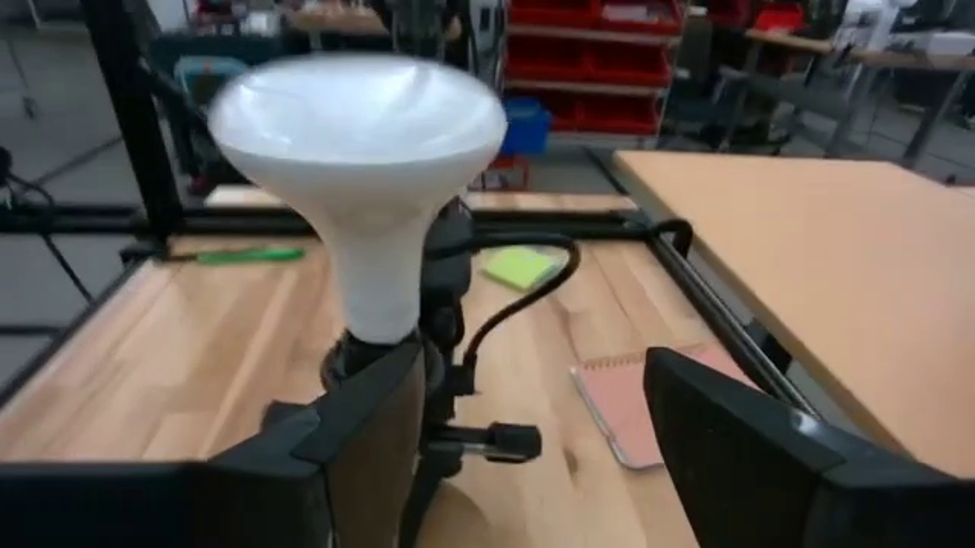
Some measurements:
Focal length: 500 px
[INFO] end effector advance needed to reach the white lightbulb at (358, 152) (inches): 2
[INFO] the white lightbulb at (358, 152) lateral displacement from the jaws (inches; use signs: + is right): -2
